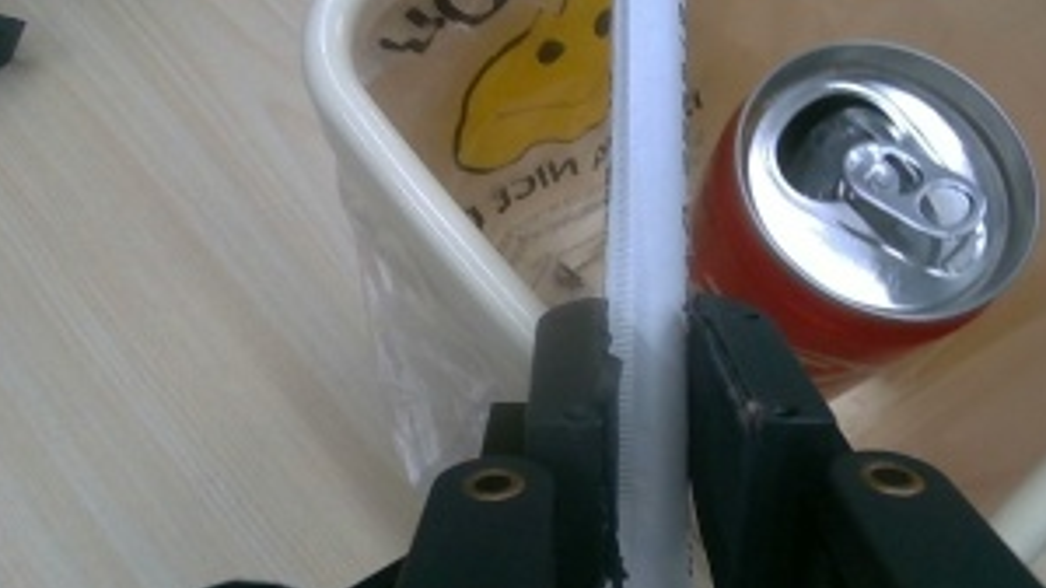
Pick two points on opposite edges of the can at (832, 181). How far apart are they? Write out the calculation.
Real span: about 5.2 cm
Edges: (742, 105), (980, 306)
Span in the image = sqrt((980 - 742)^2 + (306 - 105)^2) = 312 px
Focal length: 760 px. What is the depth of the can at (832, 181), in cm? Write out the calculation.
Distance from the camera = focal length * real span / span in the image = 760 * 5.2 / 312 = 12.7 cm
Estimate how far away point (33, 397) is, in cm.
25.3
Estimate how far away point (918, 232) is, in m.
0.128
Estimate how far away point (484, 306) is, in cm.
12.4
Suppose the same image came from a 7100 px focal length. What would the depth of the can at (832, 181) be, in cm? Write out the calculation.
Distance from the camera = focal length * real span / span in the image = 7100 * 5.2 / 312 = 118.3 cm
